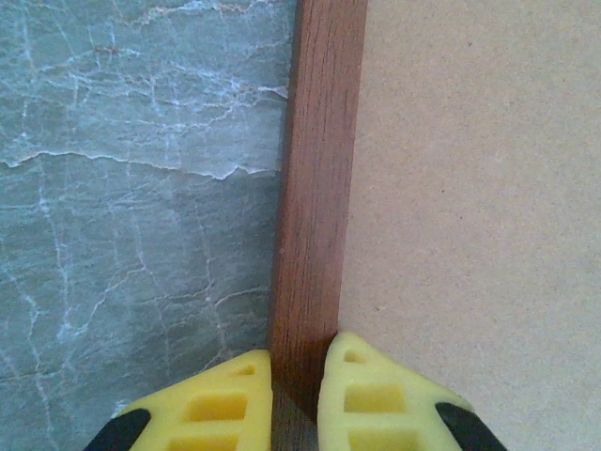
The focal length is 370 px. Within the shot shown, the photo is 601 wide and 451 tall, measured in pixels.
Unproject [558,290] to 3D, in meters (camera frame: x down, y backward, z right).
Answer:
(0.020, -0.114, 0.081)

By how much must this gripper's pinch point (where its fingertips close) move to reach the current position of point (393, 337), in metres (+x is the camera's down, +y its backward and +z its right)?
(-0.003, -0.012, 0.027)

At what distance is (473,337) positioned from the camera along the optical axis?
0.110 metres

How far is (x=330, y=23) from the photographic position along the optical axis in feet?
0.293

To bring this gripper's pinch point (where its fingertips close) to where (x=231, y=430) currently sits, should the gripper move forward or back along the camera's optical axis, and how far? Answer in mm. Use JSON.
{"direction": "back", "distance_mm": 37}

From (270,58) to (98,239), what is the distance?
6.4cm

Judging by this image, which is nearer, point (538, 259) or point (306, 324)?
point (306, 324)

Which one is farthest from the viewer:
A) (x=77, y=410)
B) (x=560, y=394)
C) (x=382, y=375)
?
(x=560, y=394)

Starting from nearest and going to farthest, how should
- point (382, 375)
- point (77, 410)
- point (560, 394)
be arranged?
point (382, 375) < point (77, 410) < point (560, 394)

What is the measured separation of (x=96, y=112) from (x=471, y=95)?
102 millimetres

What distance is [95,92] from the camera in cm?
9.1

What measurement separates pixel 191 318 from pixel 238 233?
0.99 inches

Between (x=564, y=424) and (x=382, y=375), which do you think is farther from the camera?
(x=564, y=424)

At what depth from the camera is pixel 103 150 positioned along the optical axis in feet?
0.300

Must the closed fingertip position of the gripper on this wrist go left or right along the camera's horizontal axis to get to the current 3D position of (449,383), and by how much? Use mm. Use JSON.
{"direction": "right", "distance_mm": 44}

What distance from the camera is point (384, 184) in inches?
4.10

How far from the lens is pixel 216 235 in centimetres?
9.7

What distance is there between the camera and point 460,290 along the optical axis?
0.108 metres

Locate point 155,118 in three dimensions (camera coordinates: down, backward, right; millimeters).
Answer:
(-27, -93, -36)

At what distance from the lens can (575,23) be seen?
111mm

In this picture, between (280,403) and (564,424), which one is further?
(564,424)

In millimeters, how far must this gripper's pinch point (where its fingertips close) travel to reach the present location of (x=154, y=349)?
38

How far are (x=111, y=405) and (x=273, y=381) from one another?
0.147 ft

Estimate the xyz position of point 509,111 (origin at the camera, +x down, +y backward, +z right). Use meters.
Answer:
(-0.034, -0.109, 0.064)

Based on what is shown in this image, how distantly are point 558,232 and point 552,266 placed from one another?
0.011m

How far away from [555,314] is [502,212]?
0.037 m

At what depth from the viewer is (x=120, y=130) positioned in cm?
9.2
